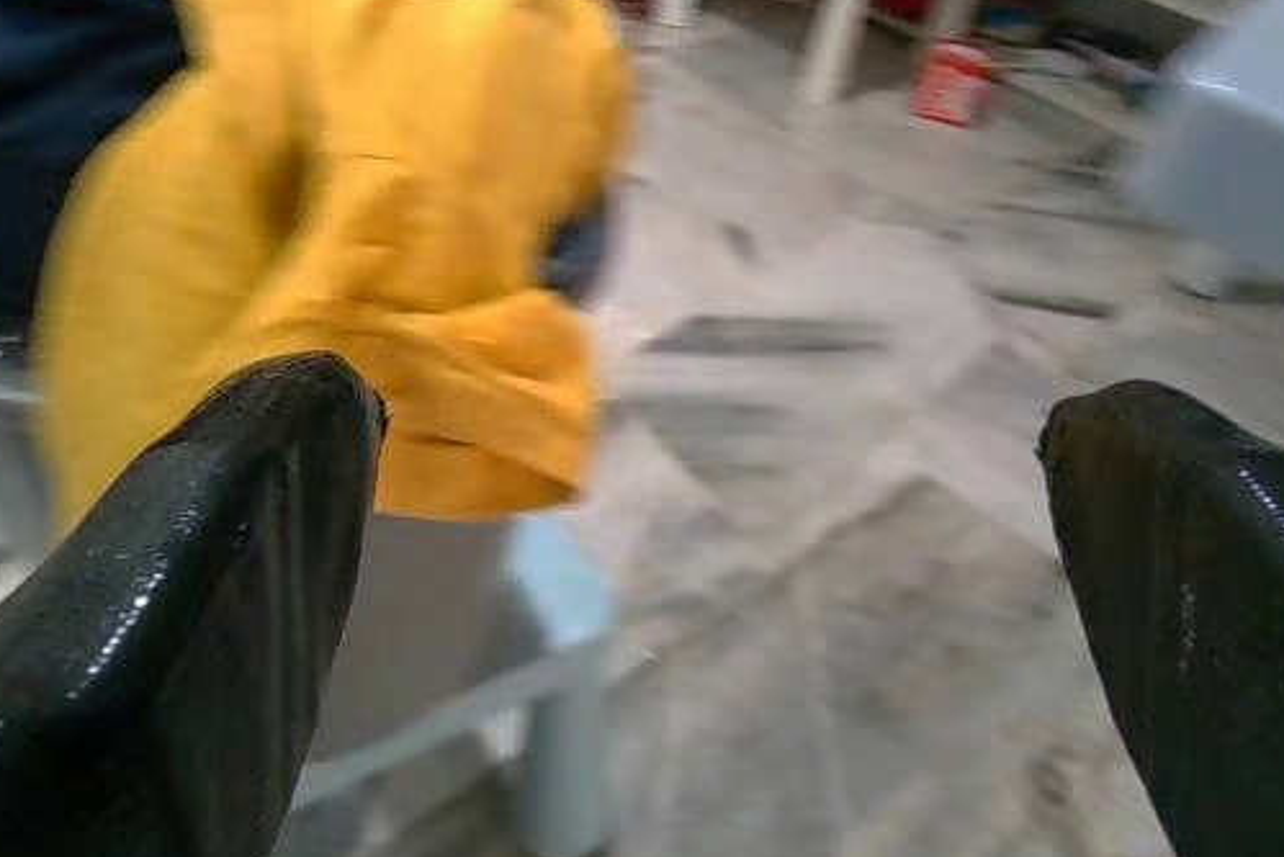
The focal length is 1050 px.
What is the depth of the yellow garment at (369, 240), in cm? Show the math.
Real size: about 14.9 cm
Opposite edges: (67, 208), (540, 259)
Apparent size = sqrt((540 - 67)^2 + (259 - 208)^2) = 476 px
Depth = focal length * real size / apparent size = 1050 * 14.9 / 476 = 32.9 cm
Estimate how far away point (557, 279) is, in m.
0.387
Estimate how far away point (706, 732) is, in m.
0.975
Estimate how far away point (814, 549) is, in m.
1.169
